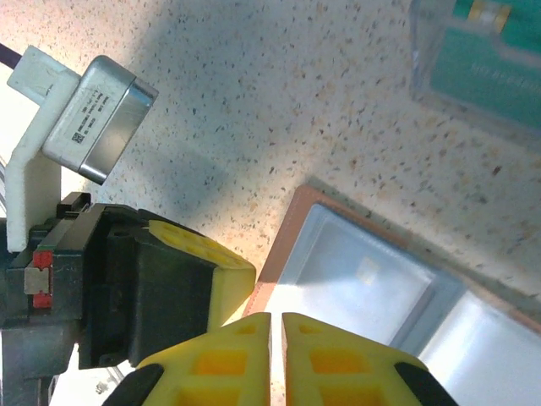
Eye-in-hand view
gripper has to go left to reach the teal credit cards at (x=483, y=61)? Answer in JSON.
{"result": false}

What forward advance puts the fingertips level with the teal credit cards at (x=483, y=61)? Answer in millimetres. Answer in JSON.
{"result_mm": 50}

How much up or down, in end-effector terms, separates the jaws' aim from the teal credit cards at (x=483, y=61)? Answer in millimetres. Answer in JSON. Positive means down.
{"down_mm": -67}

